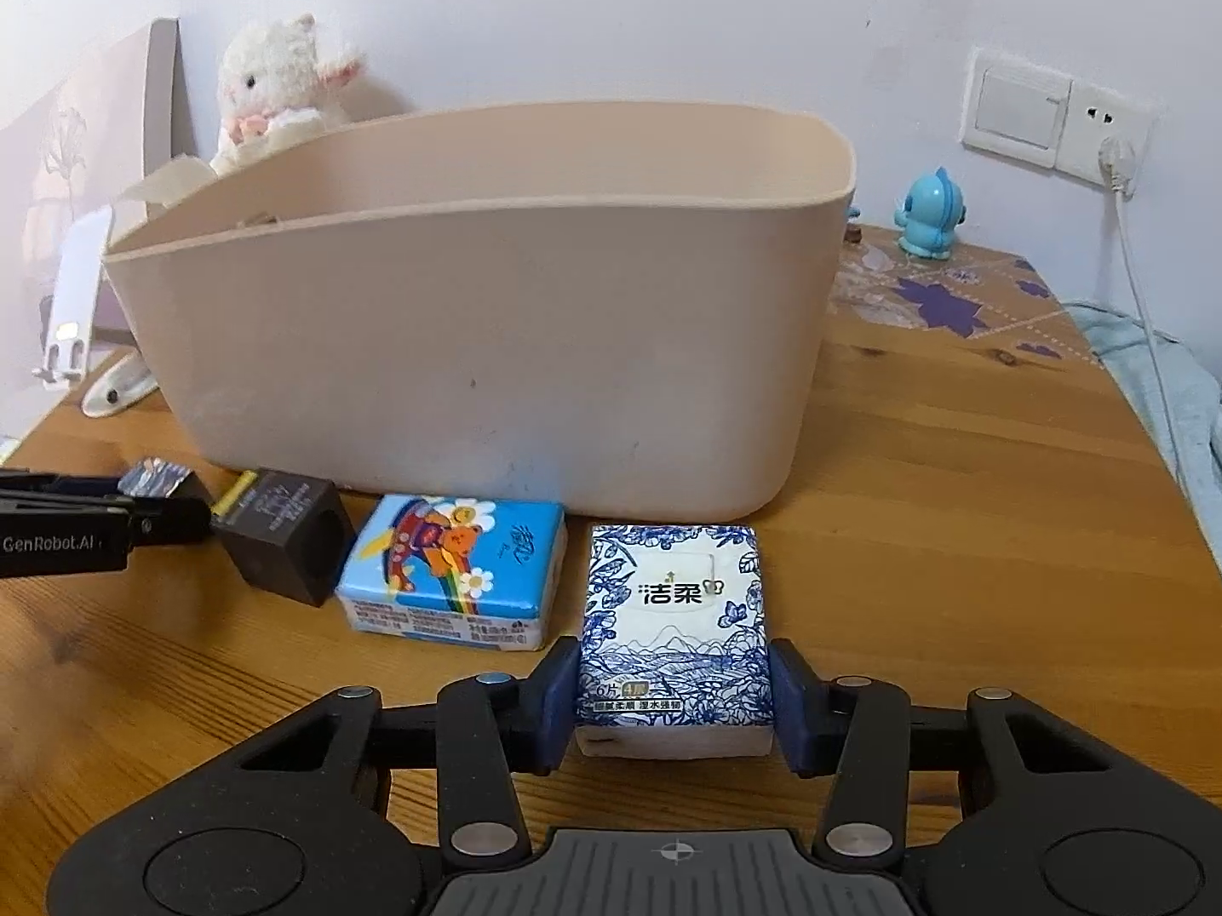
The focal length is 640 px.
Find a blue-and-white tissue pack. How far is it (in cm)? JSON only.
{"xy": [678, 633], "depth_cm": 13.7}
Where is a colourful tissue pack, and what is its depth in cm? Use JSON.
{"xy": [456, 569], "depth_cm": 17.9}
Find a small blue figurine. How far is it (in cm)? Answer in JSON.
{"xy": [931, 214], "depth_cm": 41.1}
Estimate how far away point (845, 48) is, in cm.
38.9
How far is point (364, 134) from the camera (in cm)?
28.9
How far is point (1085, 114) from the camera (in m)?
0.37
